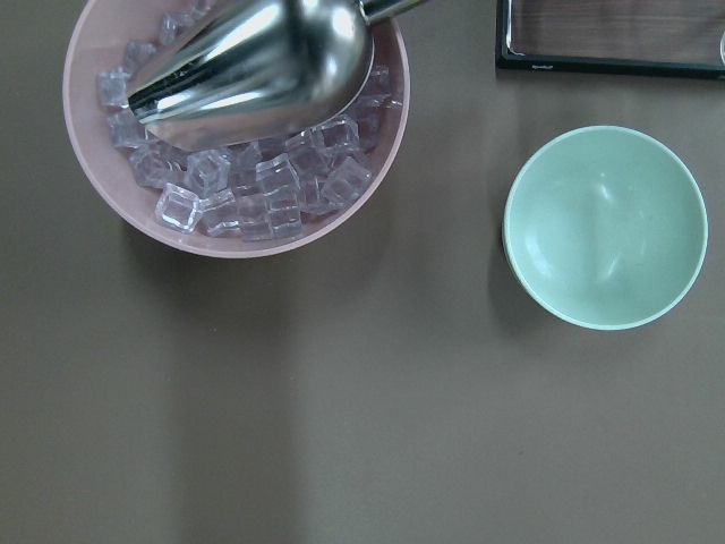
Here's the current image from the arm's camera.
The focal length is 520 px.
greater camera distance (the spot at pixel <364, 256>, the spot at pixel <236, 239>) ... the spot at pixel <364, 256>
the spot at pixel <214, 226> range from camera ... 341 mm
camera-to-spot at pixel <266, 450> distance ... 383 mm
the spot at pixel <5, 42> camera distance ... 393 mm
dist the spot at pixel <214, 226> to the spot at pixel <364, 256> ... 112 mm
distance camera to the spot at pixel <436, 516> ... 384 mm
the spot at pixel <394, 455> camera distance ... 386 mm
